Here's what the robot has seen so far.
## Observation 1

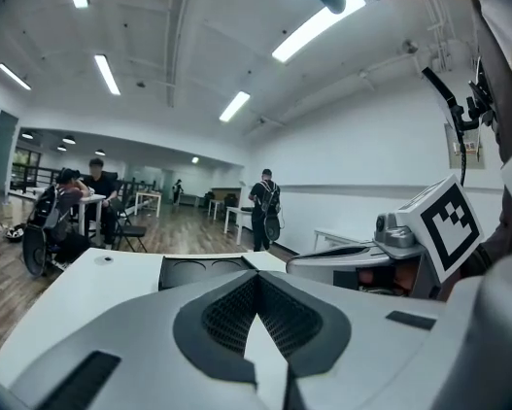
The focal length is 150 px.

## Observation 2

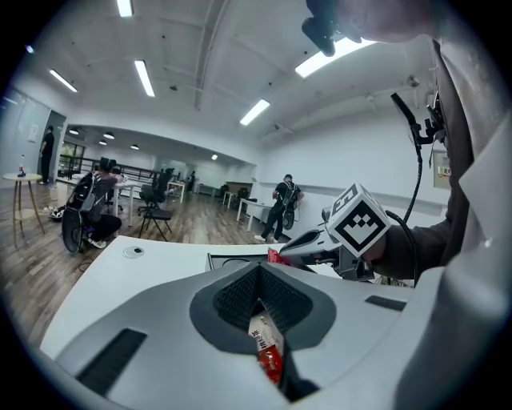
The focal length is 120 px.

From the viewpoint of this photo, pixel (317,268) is 0.46 metres away.
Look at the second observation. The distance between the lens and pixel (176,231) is 1.92 metres.
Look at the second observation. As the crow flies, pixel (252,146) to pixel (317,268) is 4.65 metres.
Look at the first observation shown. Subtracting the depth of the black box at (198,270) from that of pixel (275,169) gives 3.27 metres.
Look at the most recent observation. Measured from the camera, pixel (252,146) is 4.39 metres away.
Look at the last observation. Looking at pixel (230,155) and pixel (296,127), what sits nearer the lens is pixel (296,127).
